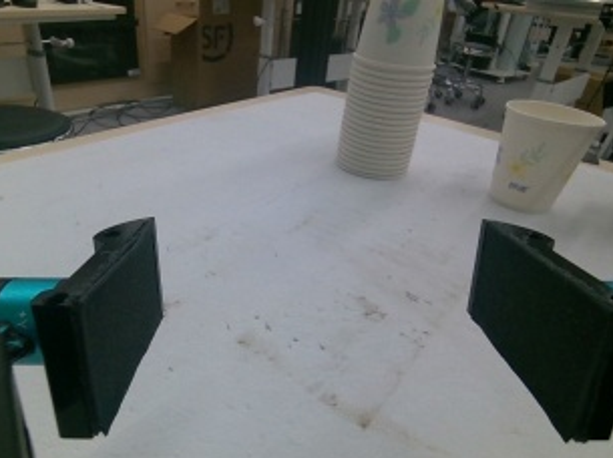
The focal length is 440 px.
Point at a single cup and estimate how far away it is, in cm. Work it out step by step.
Location: (543, 153)
Edges: (536, 212), (557, 103)
Apparent size = √((557 - 536)² + (212 - 103)²) = 111 px
Real size ≈ 9.4 cm
Depth = focal length × real size / apparent size = 440 × 9.4 / 111 = 37.3 cm
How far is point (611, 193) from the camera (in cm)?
43.5
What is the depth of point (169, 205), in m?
0.34
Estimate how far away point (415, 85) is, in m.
0.37
